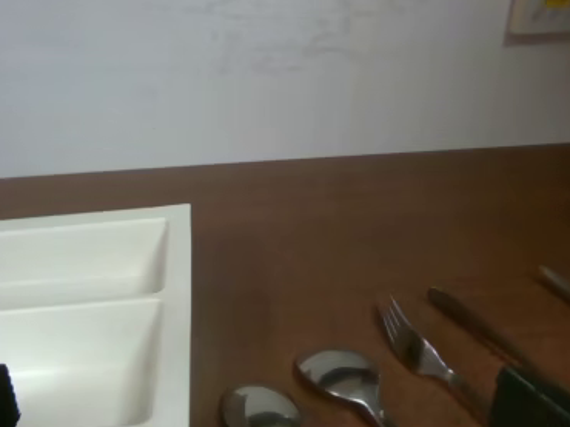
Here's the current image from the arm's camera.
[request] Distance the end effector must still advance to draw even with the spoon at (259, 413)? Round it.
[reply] About 14 centimetres
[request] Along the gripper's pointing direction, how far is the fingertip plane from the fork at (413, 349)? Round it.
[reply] About 19 centimetres
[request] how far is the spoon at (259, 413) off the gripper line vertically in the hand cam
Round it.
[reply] 16 centimetres down
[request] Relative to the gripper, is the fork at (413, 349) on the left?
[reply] Nope
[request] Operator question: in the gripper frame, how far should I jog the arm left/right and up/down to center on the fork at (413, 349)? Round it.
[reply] 11 centimetres right, 15 centimetres down
